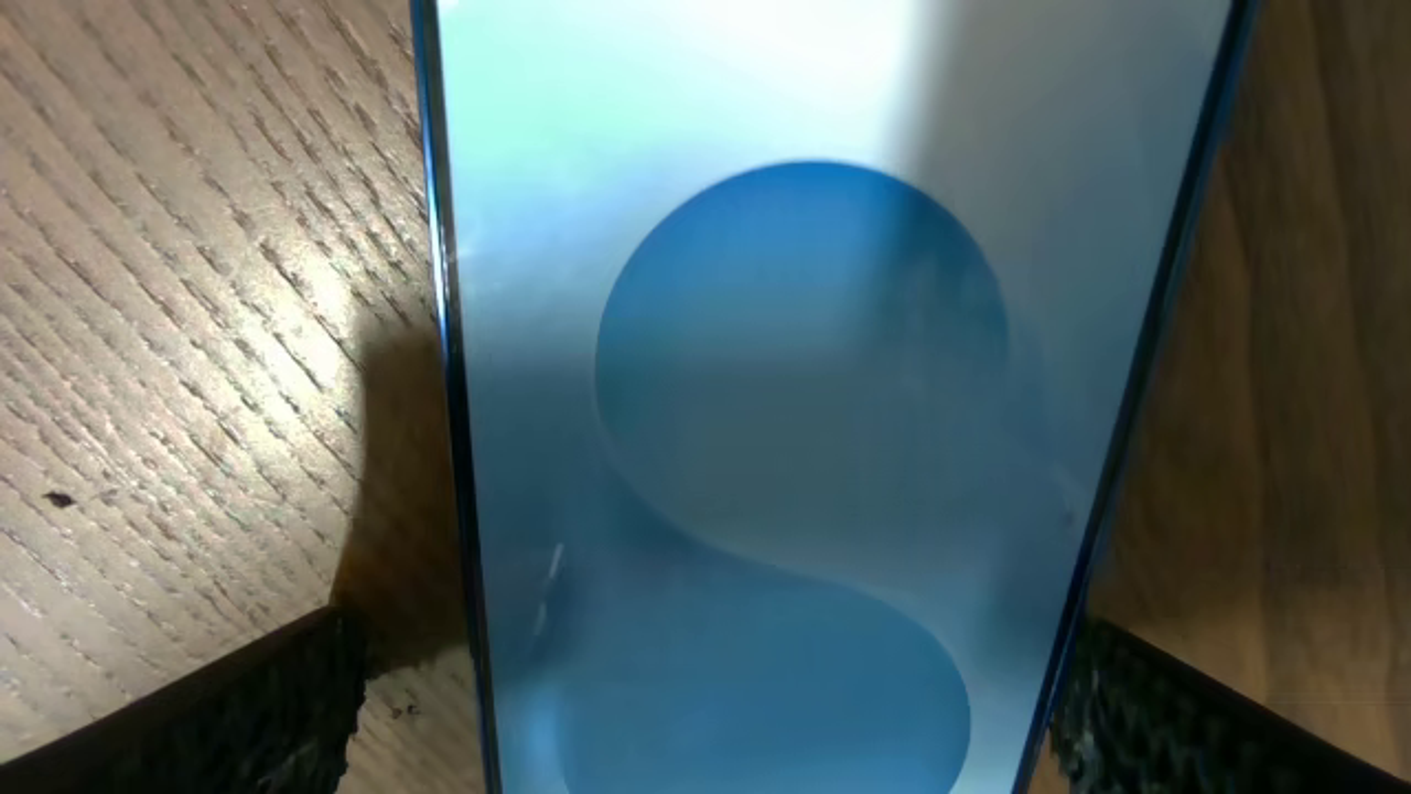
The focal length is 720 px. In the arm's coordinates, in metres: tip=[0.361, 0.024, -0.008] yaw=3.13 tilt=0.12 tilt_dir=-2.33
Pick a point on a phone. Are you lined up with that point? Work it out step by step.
Phone: at (810, 212)
Going straight down, the gripper lands at: (704, 651)
Error right in the image: about 0.011 m
Error up in the image: about 0.056 m
Image right, in the arm's axes = (cos(yaw), sin(yaw)) = (cos(3.13), sin(3.13)) = (-1.000, 0.012)
Image up, in the arm's axes = (-sin(yaw), cos(yaw)) = (-0.012, -1.000)
Move = error right * image right + error up * image up = 0.011 * (-1.000, 0.012) + 0.056 * (-0.012, -1.000) = (-0.012, -0.056) m
Target = tip + move = (0.361, 0.024) + (-0.012, -0.056) = (0.349, -0.032) m
Distance to move = sqrt((-0.012)^2 + (-0.056)^2) = 0.057 m
Lined up (within 0.02 m)? 0.057 >= 0.02, so no
